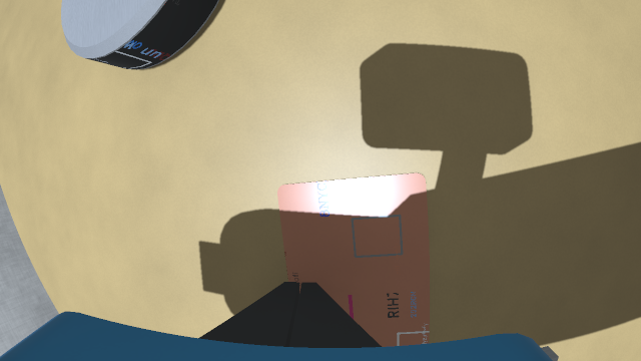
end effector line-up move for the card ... Right by 2 centimetres, up by 2 centimetres.
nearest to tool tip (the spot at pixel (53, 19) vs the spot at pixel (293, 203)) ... The spot at pixel (293, 203).
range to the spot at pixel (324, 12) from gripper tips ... 11 centimetres.
